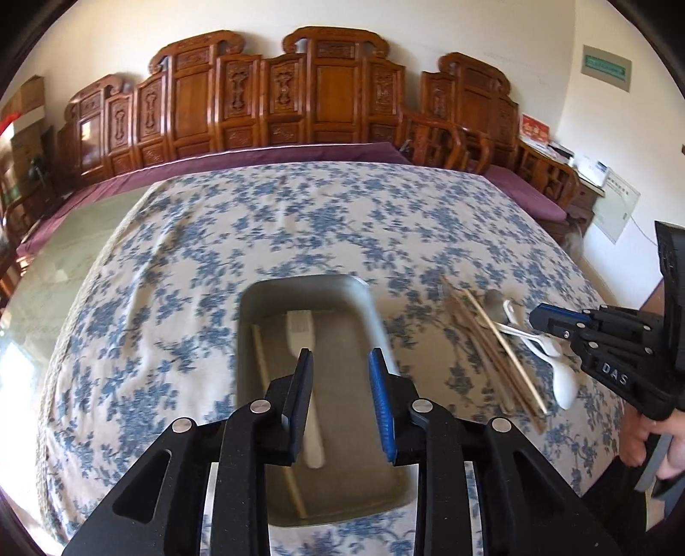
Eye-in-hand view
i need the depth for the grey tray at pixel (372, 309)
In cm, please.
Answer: 24 centimeters
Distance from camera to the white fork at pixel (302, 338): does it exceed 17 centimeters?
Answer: yes
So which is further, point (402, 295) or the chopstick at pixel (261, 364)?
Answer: point (402, 295)
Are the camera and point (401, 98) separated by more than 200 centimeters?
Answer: no
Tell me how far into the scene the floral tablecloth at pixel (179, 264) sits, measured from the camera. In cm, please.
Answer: 33 centimeters
